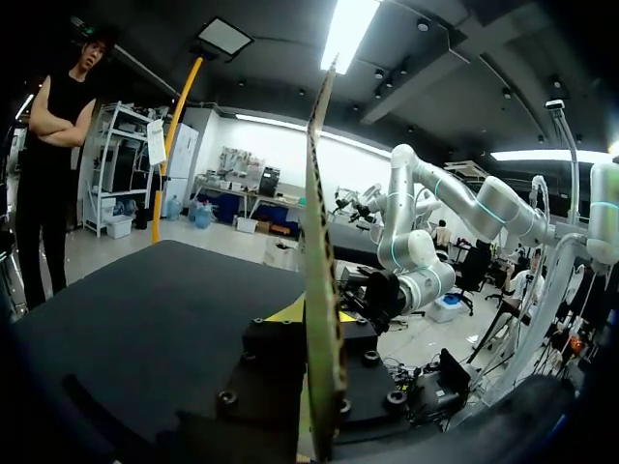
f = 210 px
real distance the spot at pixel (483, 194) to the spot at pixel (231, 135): 5.34 metres
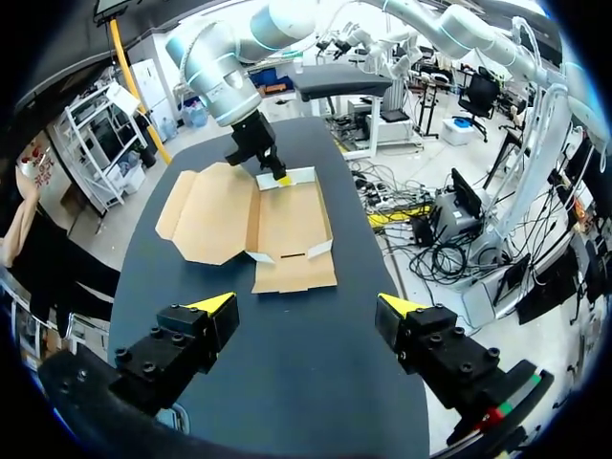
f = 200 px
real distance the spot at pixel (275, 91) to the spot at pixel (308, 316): 4.44 metres
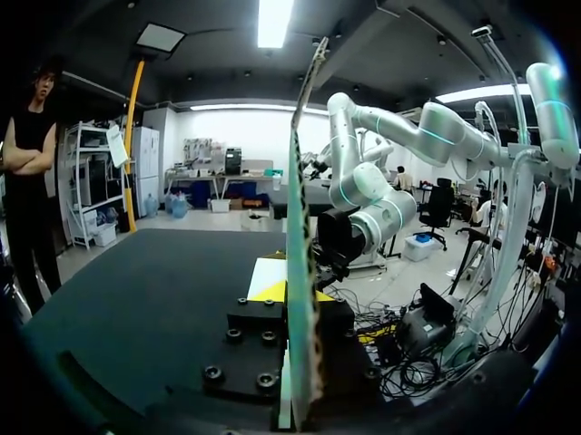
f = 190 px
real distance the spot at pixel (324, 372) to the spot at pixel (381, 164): 1.76 metres
